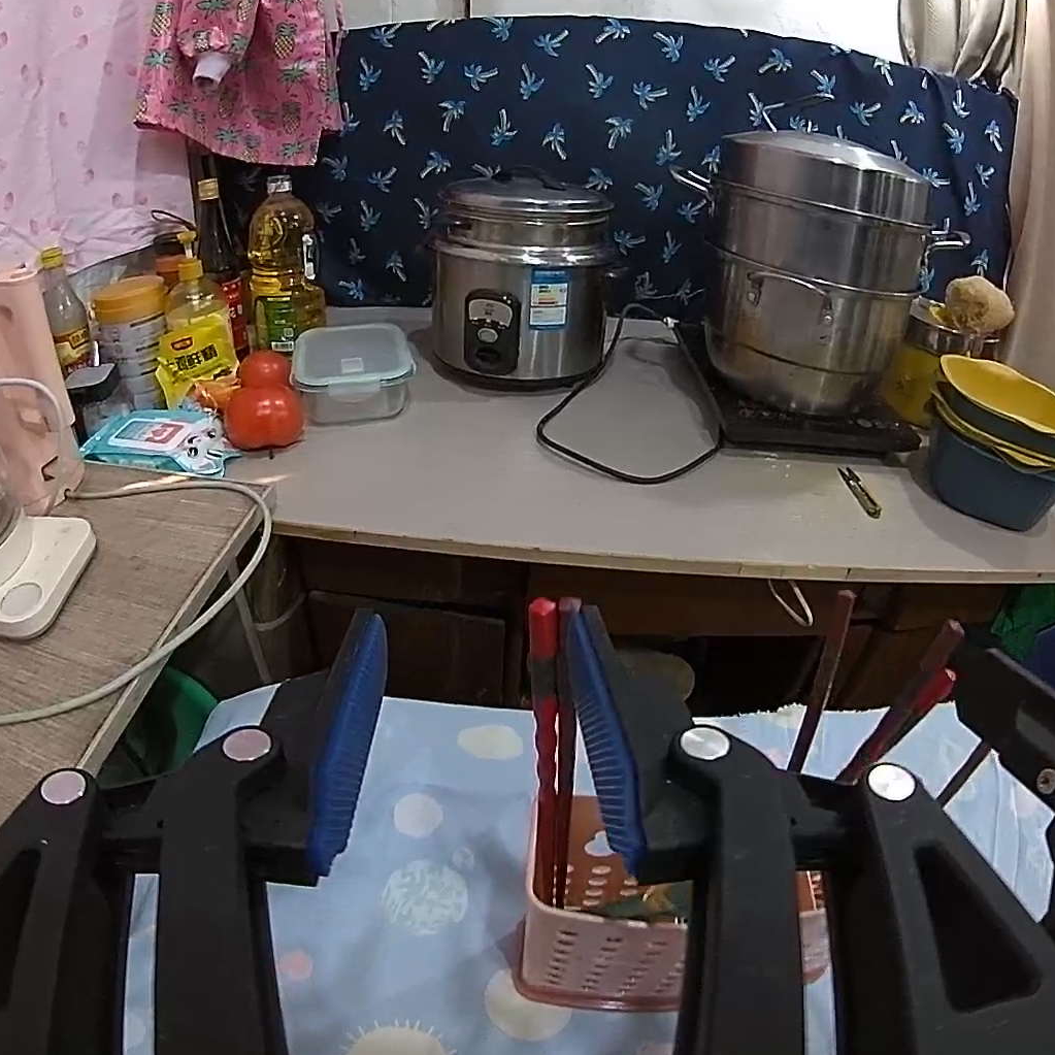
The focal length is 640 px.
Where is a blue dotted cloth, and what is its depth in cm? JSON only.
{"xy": [413, 883], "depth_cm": 31.9}
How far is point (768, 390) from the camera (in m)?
0.704
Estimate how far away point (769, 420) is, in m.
0.695
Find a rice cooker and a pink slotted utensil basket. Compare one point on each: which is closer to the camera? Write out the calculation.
Rice cooker: at (526, 295), depth ≈ 75.3 cm
Pink slotted utensil basket: at (608, 934), depth ≈ 19.1 cm
Depths: 19.1 < 75.3
Closer: pink slotted utensil basket
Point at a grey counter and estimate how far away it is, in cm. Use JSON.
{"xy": [681, 512], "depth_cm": 61.1}
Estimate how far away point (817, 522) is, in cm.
59.1
